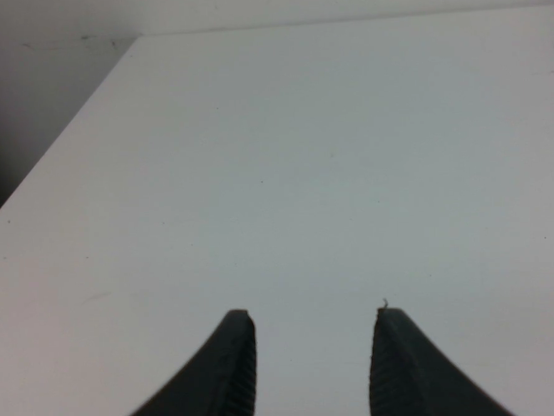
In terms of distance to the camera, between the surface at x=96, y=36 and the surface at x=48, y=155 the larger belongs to the surface at x=96, y=36.
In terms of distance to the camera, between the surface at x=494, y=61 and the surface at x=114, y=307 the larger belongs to the surface at x=494, y=61.
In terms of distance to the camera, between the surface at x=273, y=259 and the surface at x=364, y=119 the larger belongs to the surface at x=364, y=119.
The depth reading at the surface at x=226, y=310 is 12.3 inches.
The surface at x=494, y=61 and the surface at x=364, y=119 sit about 5.1 inches from each other.
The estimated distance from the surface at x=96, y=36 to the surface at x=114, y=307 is 15.7 inches.
